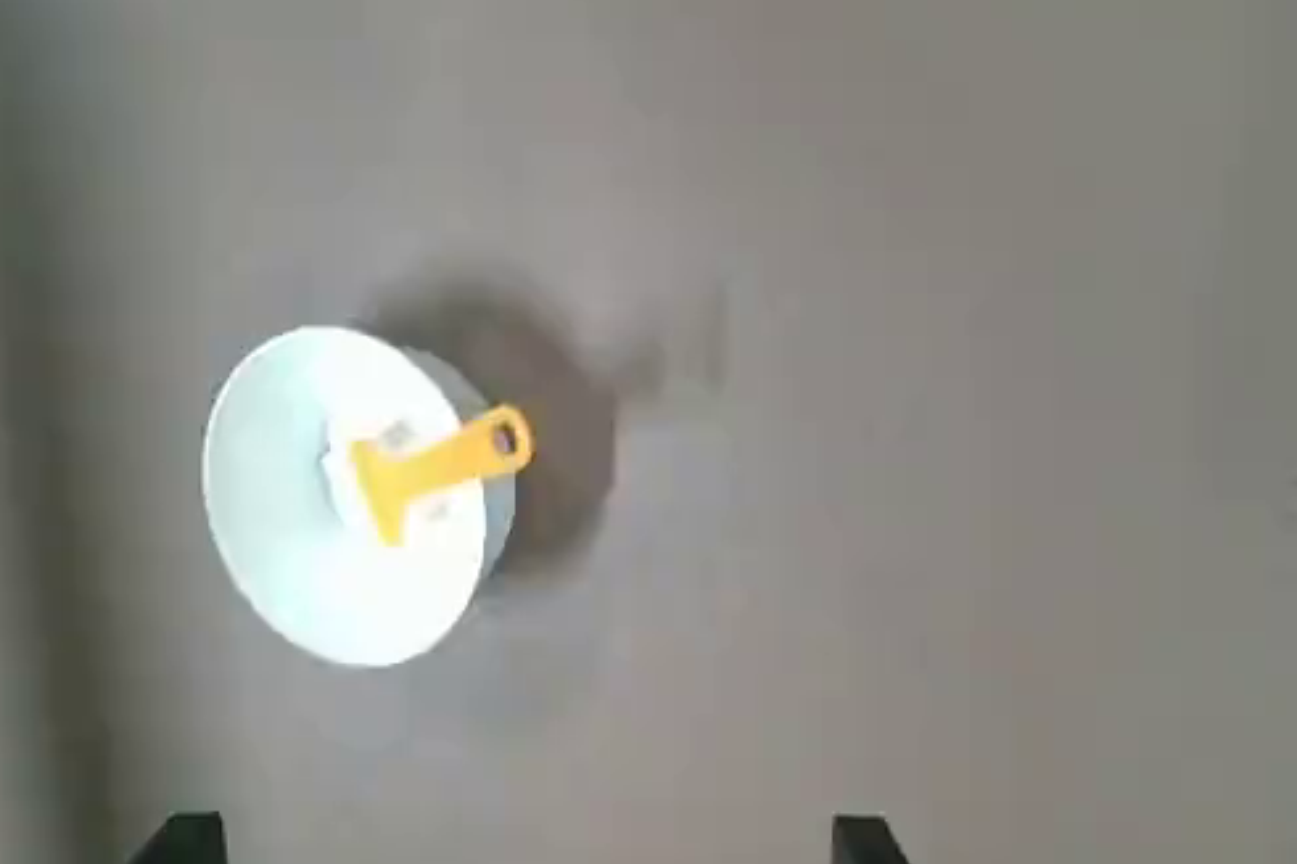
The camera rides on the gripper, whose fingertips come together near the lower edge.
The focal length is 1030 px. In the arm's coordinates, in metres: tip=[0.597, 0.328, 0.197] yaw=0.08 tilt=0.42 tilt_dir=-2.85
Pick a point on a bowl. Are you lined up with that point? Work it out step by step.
Bowl: at (355, 498)
Spot straight below the gripper: (812, 521)
Offset right in the picture ≈ -0.170 m
Offset up in the picture ≈ -0.003 m
Picture right, in the arm's axes = (cos(yaw), sin(yaw)) = (cos(0.08), sin(0.08)) = (0.997, 0.080)
Picture up, in the arm's axes = (-sin(yaw), cos(yaw)) = (-0.080, 0.997)
Move = offset right × picture right + offset up × picture up = -0.170 × (0.997, 0.080) + (-0.003) × (-0.080, 0.997) = (-0.169, -0.017) m
New position = tip + move = (0.597, 0.328) + (-0.169, -0.017) = (0.428, 0.311) m
Distance to move = √((-0.169)² + (-0.017)²) = 0.170 m
Lined up (within 0.02 m)? 0.170 ≥ 0.02, so no
